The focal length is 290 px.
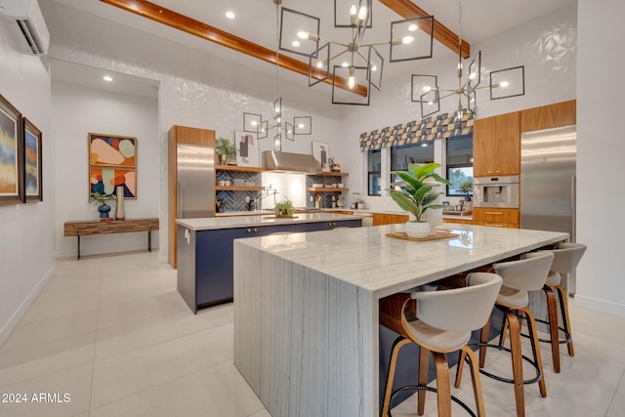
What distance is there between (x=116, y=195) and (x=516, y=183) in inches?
277

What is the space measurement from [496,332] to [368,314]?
6.91 ft

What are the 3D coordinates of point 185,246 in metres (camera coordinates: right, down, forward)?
(-1.40, 0.42, 3.20)

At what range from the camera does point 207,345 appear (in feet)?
7.69

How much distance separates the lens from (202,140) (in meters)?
4.87

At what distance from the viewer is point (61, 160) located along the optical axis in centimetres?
550

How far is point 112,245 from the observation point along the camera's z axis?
19.7 ft

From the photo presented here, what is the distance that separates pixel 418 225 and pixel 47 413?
8.04ft

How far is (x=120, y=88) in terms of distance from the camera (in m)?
5.70

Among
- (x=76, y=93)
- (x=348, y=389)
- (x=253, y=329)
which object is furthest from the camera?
(x=76, y=93)

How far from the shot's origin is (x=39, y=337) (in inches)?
95.2

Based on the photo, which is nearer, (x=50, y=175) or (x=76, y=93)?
(x=50, y=175)

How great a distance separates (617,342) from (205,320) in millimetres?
3521

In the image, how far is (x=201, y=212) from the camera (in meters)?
4.88

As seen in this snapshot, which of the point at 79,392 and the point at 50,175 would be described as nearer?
the point at 79,392

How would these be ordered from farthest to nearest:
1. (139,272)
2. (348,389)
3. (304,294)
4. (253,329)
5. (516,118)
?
(139,272) → (516,118) → (253,329) → (304,294) → (348,389)

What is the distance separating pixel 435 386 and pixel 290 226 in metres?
2.22

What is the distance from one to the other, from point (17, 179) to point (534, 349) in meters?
4.21

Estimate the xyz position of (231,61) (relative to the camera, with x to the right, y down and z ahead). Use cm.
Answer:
(-156, -286, 562)

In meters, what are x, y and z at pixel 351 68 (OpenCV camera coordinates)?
(0.28, -1.00, 2.08)

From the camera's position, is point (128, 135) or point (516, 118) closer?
point (516, 118)

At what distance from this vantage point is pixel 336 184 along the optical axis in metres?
7.32

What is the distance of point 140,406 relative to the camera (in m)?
1.65
